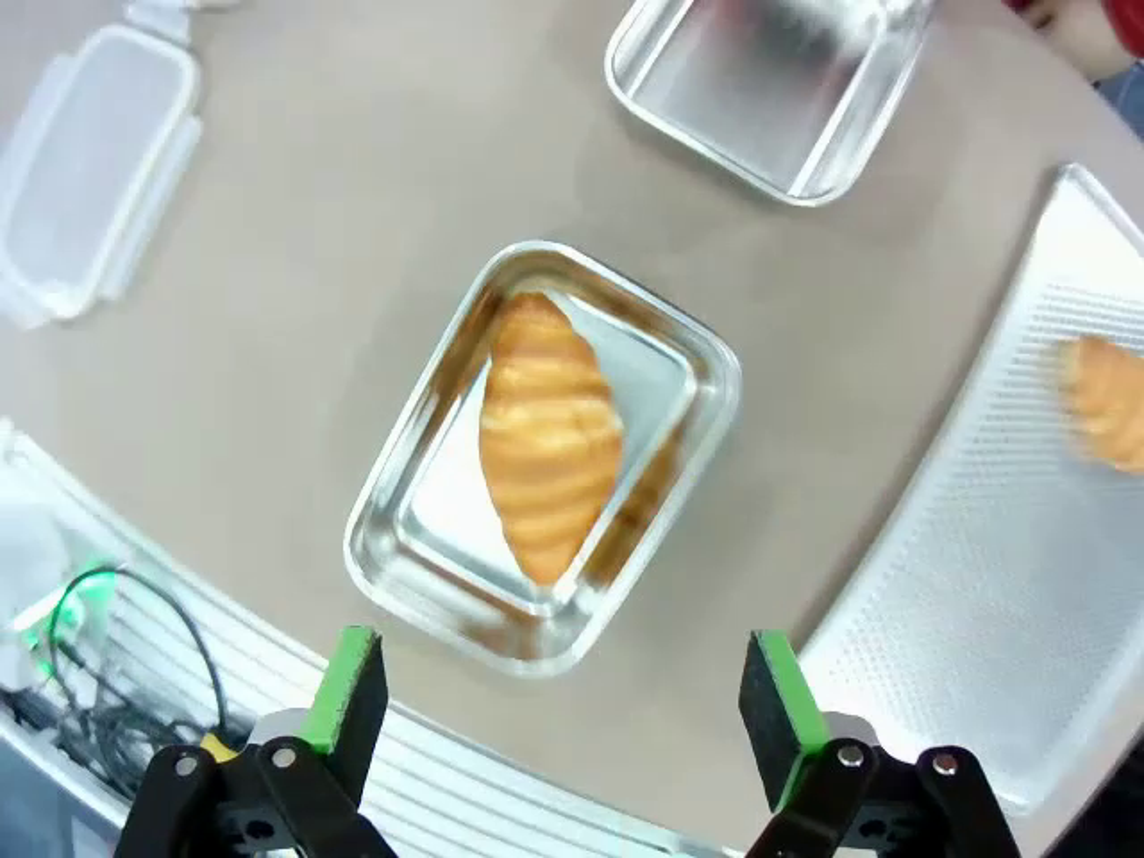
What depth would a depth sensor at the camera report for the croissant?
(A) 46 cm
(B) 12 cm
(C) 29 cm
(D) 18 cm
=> C
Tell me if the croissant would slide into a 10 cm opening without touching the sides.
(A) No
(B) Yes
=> B
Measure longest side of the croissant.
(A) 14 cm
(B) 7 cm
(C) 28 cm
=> A
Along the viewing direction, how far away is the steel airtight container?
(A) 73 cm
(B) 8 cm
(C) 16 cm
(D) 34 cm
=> D
